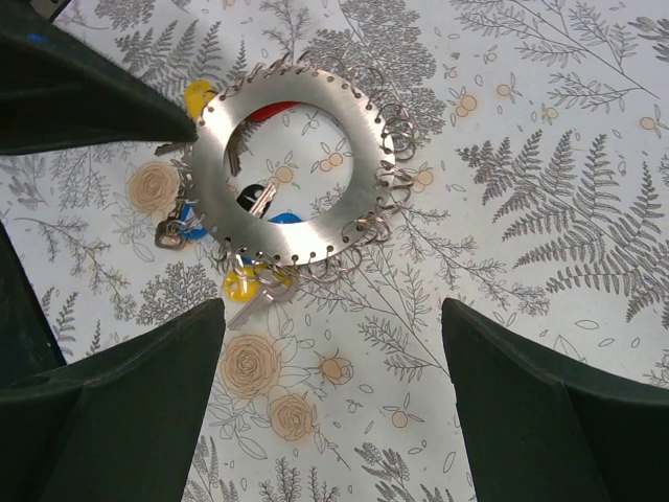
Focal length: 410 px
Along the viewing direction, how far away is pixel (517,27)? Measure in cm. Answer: Pixel (517,27) sits about 28 cm away.
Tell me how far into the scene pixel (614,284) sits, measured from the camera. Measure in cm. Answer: 24 cm from the camera.
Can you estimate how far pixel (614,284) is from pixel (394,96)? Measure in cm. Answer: 18 cm or so.
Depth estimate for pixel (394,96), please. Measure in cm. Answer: Approximately 28 cm.
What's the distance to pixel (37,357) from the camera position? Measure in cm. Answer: Around 29 cm.
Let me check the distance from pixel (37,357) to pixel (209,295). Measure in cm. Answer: Approximately 13 cm.
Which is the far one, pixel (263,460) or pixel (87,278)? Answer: The more distant is pixel (87,278).
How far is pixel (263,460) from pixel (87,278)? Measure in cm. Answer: 18 cm
